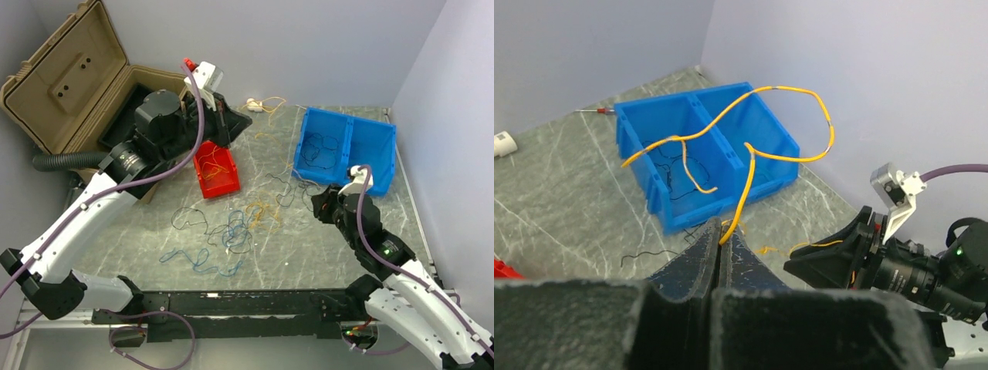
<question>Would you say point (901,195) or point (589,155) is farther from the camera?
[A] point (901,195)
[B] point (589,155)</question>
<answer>[B]</answer>
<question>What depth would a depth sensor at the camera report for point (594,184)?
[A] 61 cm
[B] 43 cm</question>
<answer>[A]</answer>
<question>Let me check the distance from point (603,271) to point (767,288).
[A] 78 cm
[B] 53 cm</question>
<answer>[B]</answer>
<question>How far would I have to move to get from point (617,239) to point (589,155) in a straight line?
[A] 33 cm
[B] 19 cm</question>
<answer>[B]</answer>
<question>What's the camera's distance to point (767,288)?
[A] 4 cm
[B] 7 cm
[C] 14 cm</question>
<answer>[B]</answer>
